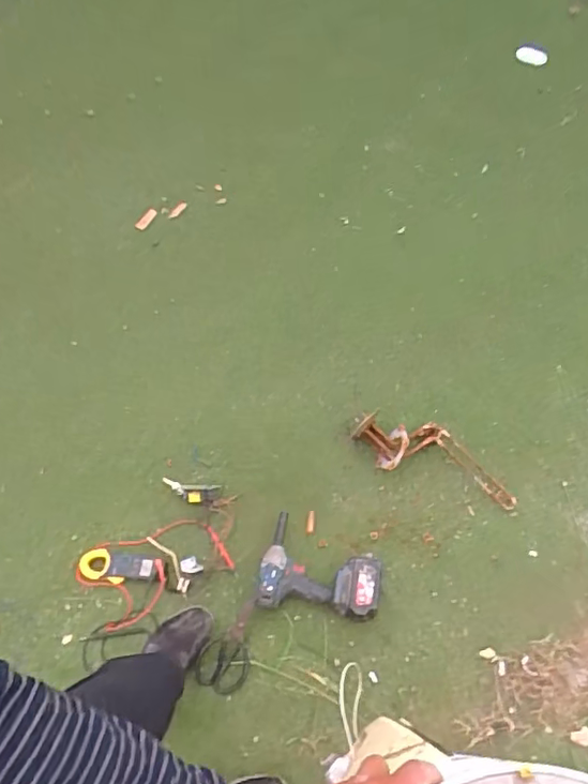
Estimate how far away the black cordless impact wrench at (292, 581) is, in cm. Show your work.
Edge pixels: (261, 559), (382, 579)
Physical size across the line of sight ≈ 26.9 cm
Size in pixels = √((382 − 261)² + (579 − 559)²) = 123 px
Focal length ≈ 600 px
Distance = focal length × physical size ÷ size in pixels = 600 × 26.9 ÷ 123 = 131.2 cm
